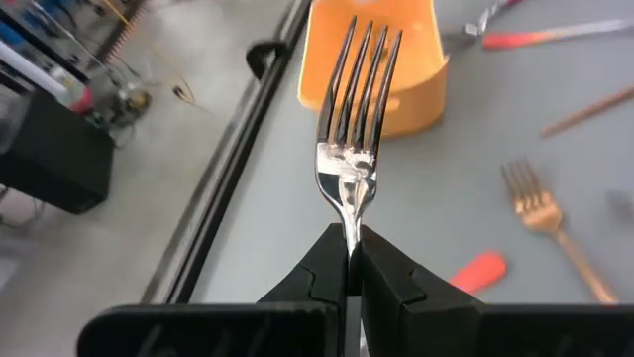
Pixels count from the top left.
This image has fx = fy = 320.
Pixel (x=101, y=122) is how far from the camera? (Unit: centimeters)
254.4cm
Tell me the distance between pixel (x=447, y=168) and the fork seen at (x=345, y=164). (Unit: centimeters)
23.3cm
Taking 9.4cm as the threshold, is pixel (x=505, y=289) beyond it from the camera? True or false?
True
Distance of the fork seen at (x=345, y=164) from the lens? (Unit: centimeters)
9.9cm
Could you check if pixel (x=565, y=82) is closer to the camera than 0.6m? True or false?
True
